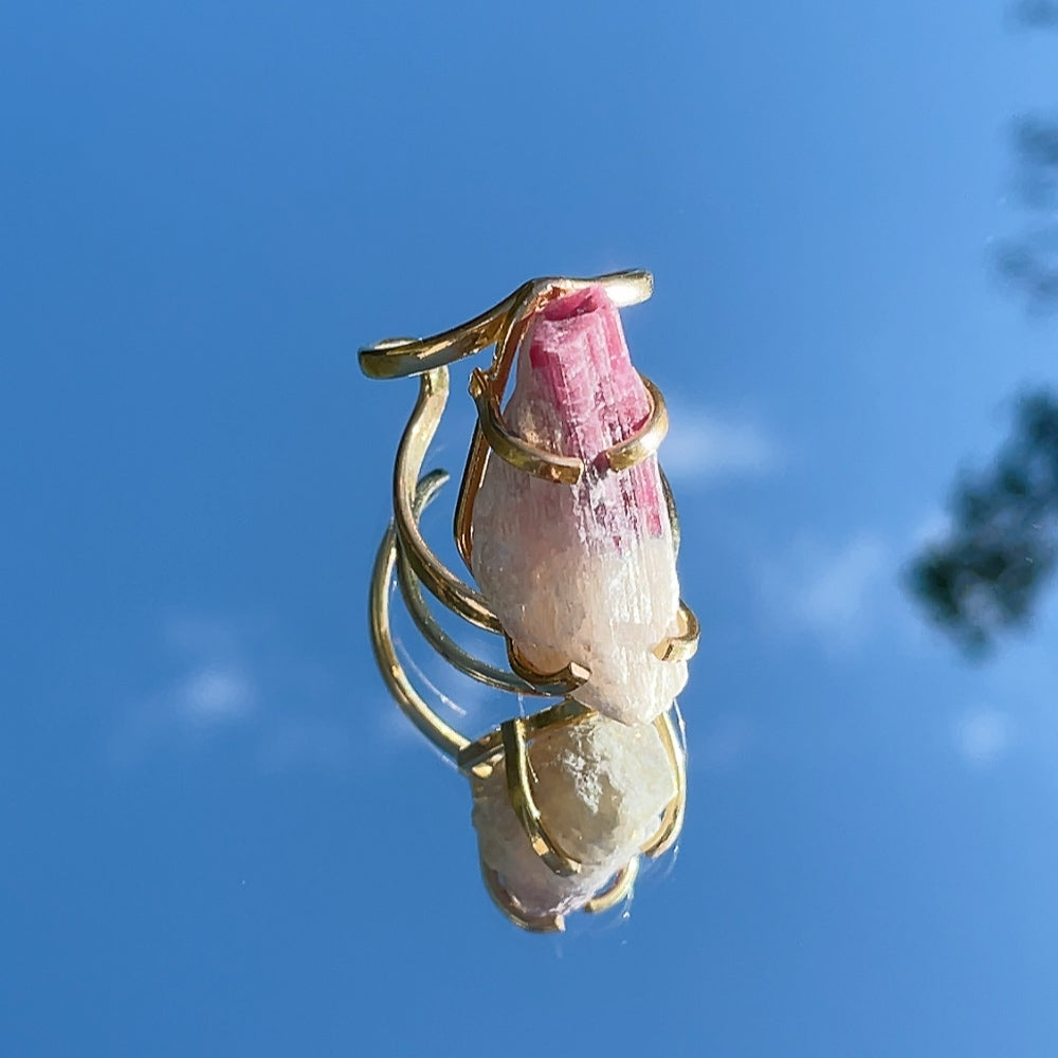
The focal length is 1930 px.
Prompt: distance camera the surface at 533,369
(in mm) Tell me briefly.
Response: Estimated at 122 millimeters.

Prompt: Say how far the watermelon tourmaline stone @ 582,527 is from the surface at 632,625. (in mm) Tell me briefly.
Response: About 8 millimeters.

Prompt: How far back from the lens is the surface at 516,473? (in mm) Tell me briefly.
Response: About 124 millimeters.

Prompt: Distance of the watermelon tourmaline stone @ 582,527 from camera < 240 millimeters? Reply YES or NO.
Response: YES

